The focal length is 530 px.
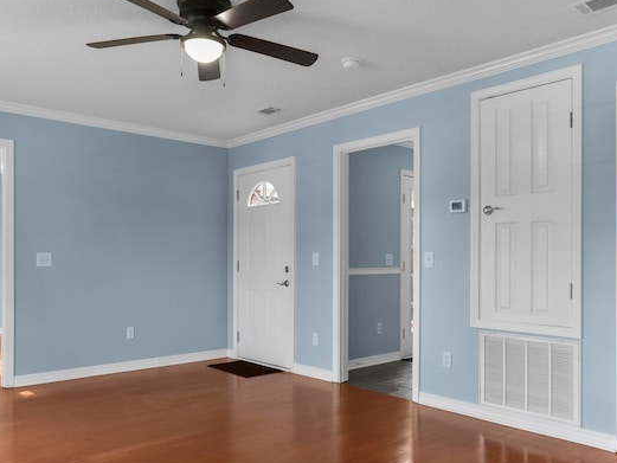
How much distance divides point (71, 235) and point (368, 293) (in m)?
3.09

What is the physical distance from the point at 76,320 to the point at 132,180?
5.00 feet

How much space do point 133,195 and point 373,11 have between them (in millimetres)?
3549

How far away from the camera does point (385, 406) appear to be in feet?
13.7

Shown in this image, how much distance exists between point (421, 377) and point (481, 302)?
83 centimetres

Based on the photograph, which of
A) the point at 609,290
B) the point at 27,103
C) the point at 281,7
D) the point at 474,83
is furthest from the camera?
the point at 27,103

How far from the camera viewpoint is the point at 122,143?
5.57 m

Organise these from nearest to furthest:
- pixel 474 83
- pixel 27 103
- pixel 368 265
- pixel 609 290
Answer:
pixel 609 290 < pixel 474 83 < pixel 27 103 < pixel 368 265

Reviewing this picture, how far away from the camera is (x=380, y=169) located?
5.95 metres

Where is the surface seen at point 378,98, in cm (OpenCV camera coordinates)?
(61, -115, 463)

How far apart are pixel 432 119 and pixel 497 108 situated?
56 cm

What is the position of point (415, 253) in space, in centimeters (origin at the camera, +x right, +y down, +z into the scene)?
(87, 18, 434)

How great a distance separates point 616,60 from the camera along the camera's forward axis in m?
3.25

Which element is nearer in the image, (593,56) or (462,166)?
(593,56)

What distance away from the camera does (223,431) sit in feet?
11.8

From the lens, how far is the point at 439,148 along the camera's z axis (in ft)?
13.7

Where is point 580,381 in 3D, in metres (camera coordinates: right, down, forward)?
(1.72, 0.95, 3.34)

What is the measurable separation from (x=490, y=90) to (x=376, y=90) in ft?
3.20

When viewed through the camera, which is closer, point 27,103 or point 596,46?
point 596,46

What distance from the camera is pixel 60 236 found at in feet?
16.9

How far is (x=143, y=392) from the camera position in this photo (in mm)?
4650

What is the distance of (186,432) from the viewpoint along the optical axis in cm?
357
